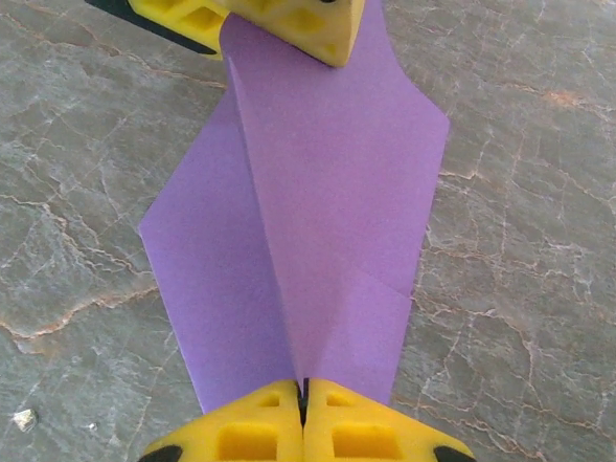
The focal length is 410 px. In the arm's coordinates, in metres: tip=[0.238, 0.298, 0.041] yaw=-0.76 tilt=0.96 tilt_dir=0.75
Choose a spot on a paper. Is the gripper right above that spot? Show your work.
Paper: at (284, 229)
Going straight down, the gripper lands at: (299, 416)
Offset right in the image: about -0.006 m
Offset up in the image: about 0.055 m
Image right, in the arm's axes = (cos(yaw), sin(yaw)) = (cos(-0.76), sin(-0.76)) = (0.725, -0.689)
Image up, in the arm's axes = (-sin(yaw), cos(yaw)) = (0.689, 0.725)
Move = offset right * image right + offset up * image up = -0.006 * (0.725, -0.689) + 0.055 * (0.689, 0.725) = (0.034, 0.044) m
Target = tip + move = (0.238, 0.298) + (0.034, 0.044) = (0.272, 0.342) m
Distance to move = sqrt(0.034^2 + 0.044^2) = 0.056 m
Lined up (within 0.02 m)? 0.056 >= 0.02, so no
